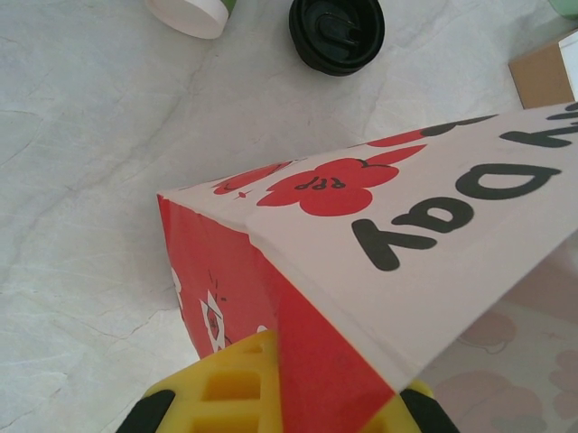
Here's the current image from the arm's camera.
Q: Are you pointing at the loose black lid closely enough that the miss is under 4.8 centimetres? Yes or no?
A: No
Q: Is the white-rimmed cup inside 60 centimetres of the manipulator's finger tips? Yes or no?
A: Yes
Q: Ignoring left-right and up-down, how far ahead of the fingers along the tool axis is the loose black lid in cm? Roughly is fine. Say it as you would aloud.
A: Thirty-one centimetres
